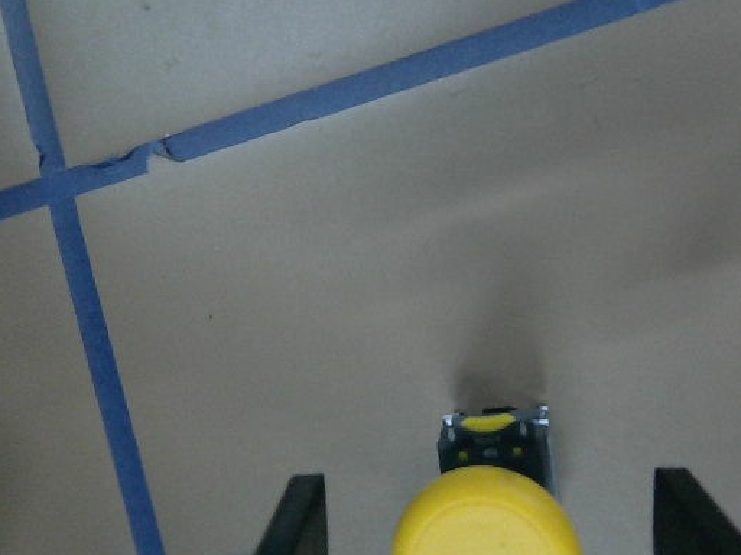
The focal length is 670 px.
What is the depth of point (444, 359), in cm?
21.2
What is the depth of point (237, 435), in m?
0.223
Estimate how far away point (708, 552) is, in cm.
11.8
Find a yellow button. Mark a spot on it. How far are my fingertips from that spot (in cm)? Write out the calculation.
Where the fingertips would meet: pixel (487, 499), depth ≈ 16.0 cm
Yellow button: pixel (484, 538), depth ≈ 15.4 cm
Ahead = object depth - fingertip depth = 15.4 - 16.0 = -0.6 cm
Right of the fingertips ≈ -0.1 cm
Down from the fingertips ≈ 0.7 cm
Total distance = √(ahead² + right² + down²) = √((-0.6)² + (-0.1)² + 0.7²) = 0.9 cm
